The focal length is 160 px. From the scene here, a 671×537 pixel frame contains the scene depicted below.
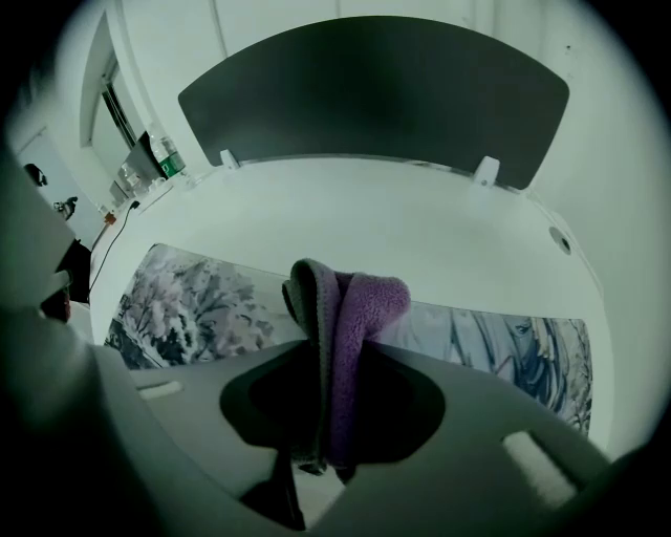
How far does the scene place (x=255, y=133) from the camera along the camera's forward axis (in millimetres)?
270

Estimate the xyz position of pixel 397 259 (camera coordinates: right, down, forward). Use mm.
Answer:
(63, -3, 154)

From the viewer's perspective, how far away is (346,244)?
0.170 meters

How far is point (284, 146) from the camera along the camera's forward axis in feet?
0.949

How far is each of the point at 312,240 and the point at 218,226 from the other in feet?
0.562

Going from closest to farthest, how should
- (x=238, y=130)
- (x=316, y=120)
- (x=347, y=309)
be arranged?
(x=347, y=309) → (x=316, y=120) → (x=238, y=130)

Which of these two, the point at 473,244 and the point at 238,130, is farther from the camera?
the point at 238,130

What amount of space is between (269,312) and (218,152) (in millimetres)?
468

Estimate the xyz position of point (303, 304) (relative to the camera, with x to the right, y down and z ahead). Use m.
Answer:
(-0.020, 0.027, 0.097)

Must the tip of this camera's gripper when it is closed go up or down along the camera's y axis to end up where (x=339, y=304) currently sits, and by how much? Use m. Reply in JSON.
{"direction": "up", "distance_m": 0.028}

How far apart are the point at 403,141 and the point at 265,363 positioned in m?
0.345

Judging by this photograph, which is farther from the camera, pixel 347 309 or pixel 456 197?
pixel 456 197

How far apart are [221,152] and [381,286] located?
0.502 meters

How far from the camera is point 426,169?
0.841ft

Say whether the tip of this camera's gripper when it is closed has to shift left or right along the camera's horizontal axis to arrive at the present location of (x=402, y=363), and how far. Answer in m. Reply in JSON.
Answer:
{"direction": "right", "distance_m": 0.038}

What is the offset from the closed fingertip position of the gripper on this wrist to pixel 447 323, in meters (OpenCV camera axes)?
(0.102, -0.001, 0.007)

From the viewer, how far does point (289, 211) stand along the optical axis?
213mm

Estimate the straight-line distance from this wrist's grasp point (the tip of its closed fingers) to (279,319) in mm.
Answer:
50

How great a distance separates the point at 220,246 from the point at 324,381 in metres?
0.210

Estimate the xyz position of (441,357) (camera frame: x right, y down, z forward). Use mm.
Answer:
(84, 75, 100)

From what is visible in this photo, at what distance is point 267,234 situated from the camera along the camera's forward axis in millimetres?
192

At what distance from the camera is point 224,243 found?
0.193 metres

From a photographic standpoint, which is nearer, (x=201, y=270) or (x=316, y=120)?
(x=201, y=270)

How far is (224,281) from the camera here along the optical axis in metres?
0.158

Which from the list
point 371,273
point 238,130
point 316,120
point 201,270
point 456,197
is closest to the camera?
point 371,273

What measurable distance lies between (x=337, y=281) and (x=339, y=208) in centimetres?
13.7

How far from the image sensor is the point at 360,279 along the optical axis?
0.099m
